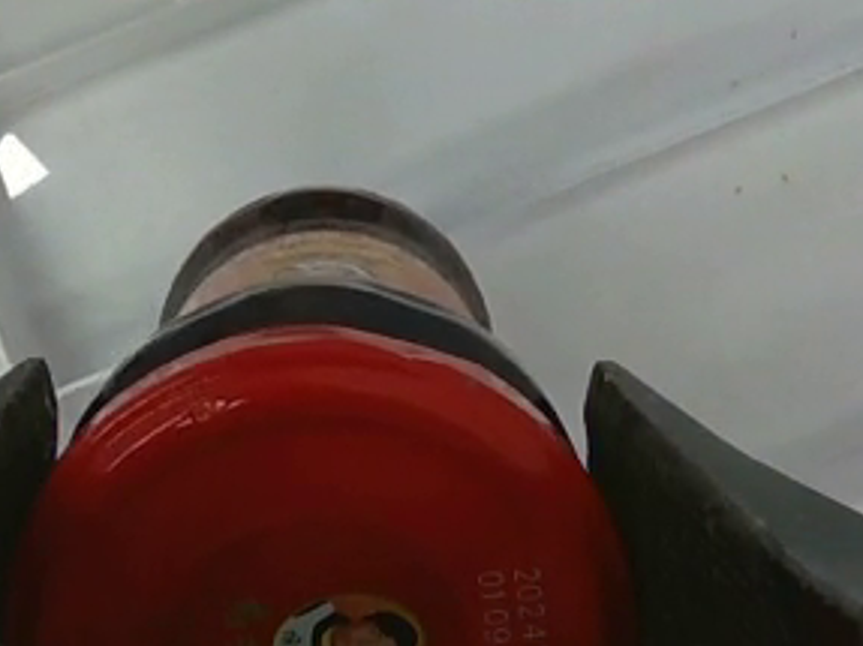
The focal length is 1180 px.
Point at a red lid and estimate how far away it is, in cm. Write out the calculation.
Pixel: (323, 608)
Endpoints: (10, 630), (629, 630)
Size in pixels = 629 - 10 = 619 px
True size ≈ 6.1 cm
Depth = focal length * true size / size in pixels = 1180 * 6.1 / 619 = 11.6 cm
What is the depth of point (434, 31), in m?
0.33
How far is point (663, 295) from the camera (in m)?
0.33
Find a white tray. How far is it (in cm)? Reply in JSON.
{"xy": [678, 70], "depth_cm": 33.4}
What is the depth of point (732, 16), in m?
0.34
